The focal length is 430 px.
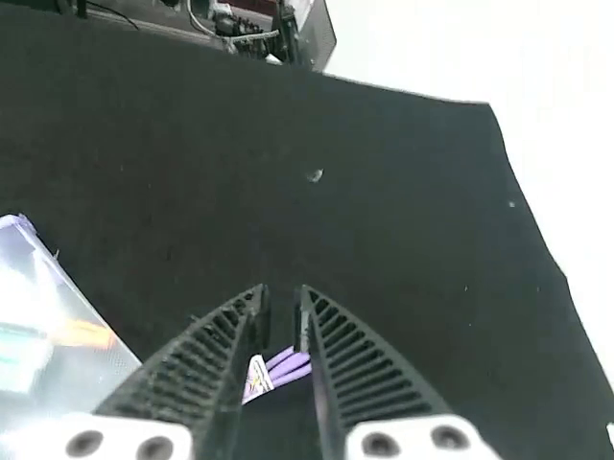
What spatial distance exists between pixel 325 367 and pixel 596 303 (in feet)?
1.910

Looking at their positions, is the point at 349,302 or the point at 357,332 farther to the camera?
the point at 349,302

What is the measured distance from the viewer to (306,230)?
413mm

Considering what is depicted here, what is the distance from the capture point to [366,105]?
52.1cm

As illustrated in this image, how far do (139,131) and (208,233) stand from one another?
0.389ft

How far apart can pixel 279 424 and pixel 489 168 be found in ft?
1.282

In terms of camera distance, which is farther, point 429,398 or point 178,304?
point 178,304

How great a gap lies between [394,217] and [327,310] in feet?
1.153

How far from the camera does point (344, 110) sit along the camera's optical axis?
0.505 meters

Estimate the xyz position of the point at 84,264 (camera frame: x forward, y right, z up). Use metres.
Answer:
(0.336, -0.166, -0.032)

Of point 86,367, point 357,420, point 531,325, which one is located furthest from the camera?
point 531,325

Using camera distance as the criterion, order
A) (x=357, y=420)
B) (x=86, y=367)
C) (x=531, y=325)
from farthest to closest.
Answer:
(x=531, y=325), (x=86, y=367), (x=357, y=420)

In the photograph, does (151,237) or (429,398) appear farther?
(151,237)

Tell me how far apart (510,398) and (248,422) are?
9.79 inches

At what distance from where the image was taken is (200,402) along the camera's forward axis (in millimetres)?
86

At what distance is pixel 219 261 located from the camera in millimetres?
371

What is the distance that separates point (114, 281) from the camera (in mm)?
337

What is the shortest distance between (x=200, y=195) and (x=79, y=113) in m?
0.131

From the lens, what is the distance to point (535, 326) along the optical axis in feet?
1.491

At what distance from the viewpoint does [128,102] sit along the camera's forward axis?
0.415 metres

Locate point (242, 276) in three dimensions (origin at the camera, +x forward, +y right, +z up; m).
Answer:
(0.371, -0.051, -0.045)

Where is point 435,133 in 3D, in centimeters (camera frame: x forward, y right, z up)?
(53.6, 16.4, 11.1)

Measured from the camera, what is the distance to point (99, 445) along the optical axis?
0.075 m
